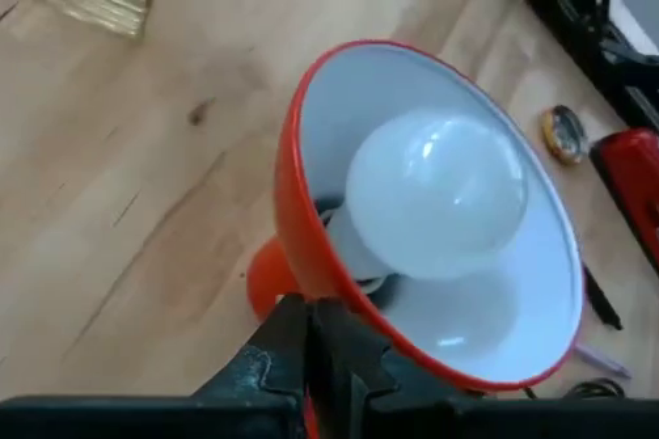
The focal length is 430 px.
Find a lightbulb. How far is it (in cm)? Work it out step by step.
Location: (426, 222)
Edges: (346, 194), (527, 194)
Apparent span = 527 - 346 = 181 px
True span ≈ 5.9 cm
Depth = focal length · true span / apparent span = 430 · 5.9 / 181 = 14.0 cm
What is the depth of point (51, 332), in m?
0.19
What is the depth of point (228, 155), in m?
0.25
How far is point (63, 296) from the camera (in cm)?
19.8
